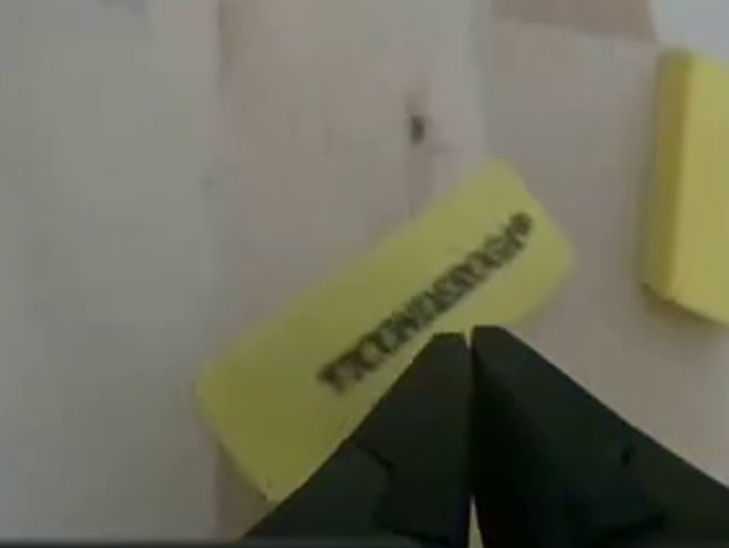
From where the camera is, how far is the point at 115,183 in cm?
12.1

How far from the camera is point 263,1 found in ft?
0.451

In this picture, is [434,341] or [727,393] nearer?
[434,341]

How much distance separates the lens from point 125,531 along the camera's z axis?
110mm

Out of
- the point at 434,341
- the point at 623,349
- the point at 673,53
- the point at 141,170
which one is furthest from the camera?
the point at 673,53

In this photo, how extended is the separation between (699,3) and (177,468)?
143 millimetres

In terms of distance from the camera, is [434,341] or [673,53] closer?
[434,341]

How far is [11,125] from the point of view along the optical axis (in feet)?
0.386

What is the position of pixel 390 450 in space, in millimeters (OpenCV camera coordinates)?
(2, 15, 73)

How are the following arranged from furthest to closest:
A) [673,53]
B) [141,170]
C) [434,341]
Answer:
[673,53] > [141,170] > [434,341]

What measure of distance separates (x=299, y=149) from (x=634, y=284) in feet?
0.211

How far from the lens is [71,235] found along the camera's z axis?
0.117 m

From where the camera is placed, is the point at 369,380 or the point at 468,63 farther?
the point at 468,63

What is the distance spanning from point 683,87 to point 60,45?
11.0cm

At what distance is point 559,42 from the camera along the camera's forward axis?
0.519 ft

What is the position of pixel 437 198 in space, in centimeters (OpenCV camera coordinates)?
(1.2, -1.3, 13.9)

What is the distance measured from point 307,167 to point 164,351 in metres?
0.036

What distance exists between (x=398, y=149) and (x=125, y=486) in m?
0.066

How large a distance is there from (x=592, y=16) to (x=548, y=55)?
0.052 ft

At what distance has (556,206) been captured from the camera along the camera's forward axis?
147mm

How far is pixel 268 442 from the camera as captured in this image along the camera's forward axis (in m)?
0.112

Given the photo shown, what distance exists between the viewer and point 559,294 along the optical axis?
142mm

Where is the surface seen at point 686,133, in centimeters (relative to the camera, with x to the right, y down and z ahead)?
(5.9, -2.6, 15.0)
